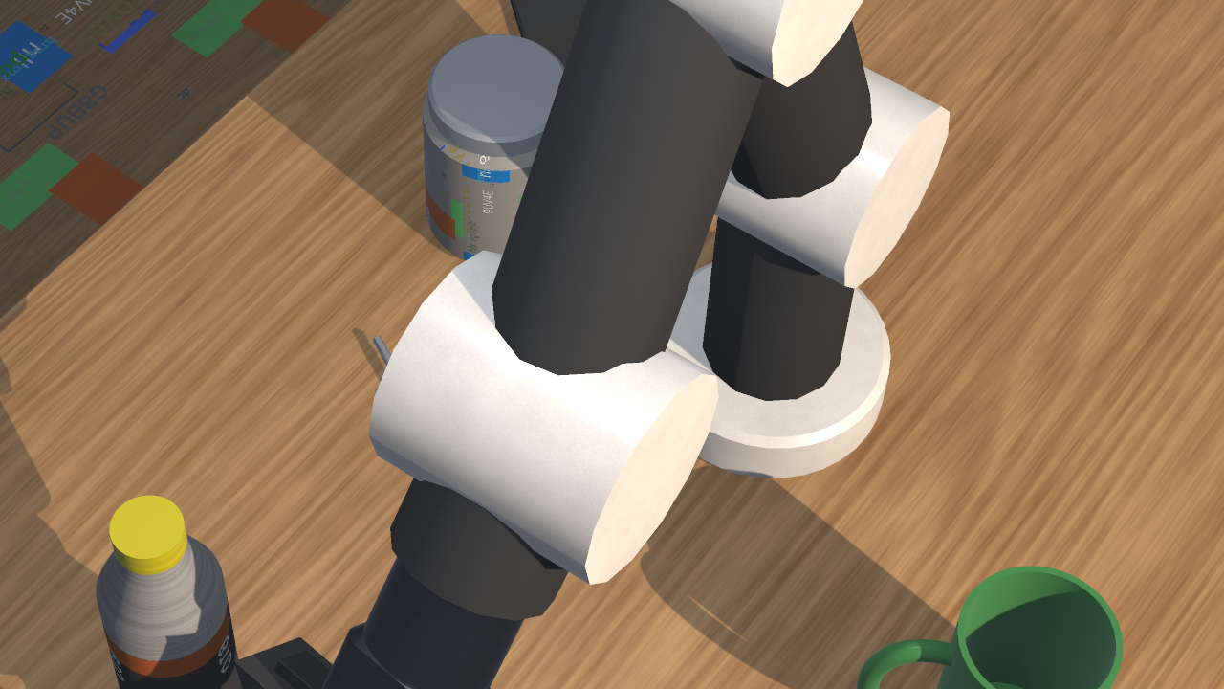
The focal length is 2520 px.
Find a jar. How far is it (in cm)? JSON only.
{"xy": [484, 137], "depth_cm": 121.9}
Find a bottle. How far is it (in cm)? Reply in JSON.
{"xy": [164, 603], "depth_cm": 103.6}
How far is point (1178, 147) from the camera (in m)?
1.367
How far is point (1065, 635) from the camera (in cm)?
111.8
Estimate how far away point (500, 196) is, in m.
1.249
